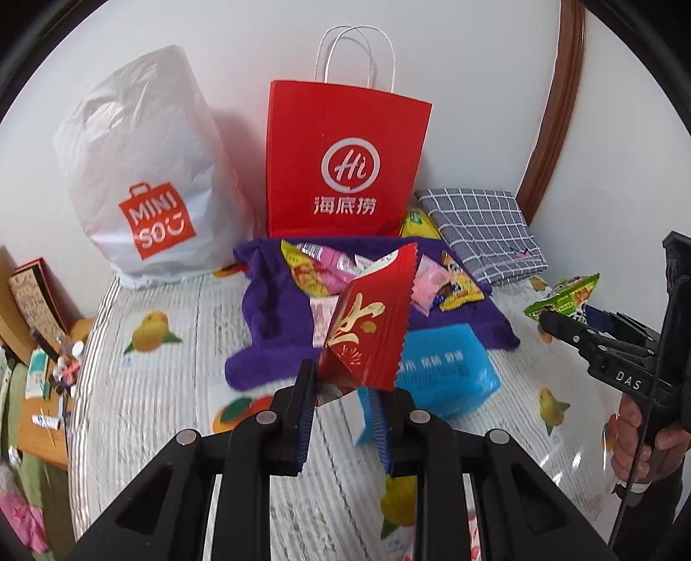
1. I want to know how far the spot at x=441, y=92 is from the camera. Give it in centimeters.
36.9
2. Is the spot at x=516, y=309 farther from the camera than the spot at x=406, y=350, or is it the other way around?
spot at x=516, y=309
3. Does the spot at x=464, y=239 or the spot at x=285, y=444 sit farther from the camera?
spot at x=464, y=239
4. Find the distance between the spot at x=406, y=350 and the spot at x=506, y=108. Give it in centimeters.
61.3
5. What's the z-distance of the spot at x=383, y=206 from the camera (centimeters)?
39.5
